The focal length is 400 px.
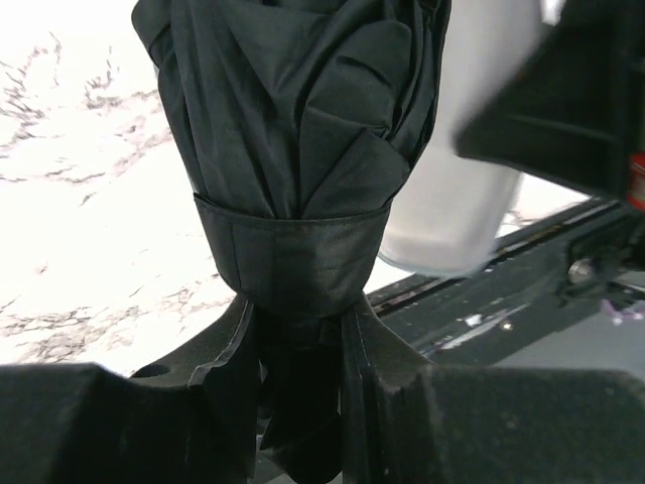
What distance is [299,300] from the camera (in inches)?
4.28

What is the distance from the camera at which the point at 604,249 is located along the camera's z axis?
1.348ft

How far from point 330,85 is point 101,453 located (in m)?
0.076

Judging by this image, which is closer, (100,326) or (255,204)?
(255,204)

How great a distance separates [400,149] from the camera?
9.7 centimetres

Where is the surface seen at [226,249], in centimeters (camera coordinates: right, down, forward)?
(-2.7, 0.1, 10.6)

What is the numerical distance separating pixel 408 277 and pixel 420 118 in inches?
10.15

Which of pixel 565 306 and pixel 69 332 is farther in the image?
pixel 565 306

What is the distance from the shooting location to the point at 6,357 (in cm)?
25.1

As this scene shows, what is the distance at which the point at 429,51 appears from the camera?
3.72 inches

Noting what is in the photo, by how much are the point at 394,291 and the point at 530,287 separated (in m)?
0.162

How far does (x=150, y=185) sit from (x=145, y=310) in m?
0.088

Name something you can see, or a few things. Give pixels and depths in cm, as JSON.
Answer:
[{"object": "folded black umbrella", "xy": [302, 132], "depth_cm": 8.7}]

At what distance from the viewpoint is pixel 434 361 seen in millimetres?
388

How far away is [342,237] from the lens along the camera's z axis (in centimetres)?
10.0

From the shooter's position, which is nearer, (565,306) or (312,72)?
(312,72)

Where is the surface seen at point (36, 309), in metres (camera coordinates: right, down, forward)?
(-0.182, 0.039, 0.246)

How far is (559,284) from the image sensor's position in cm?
41.4
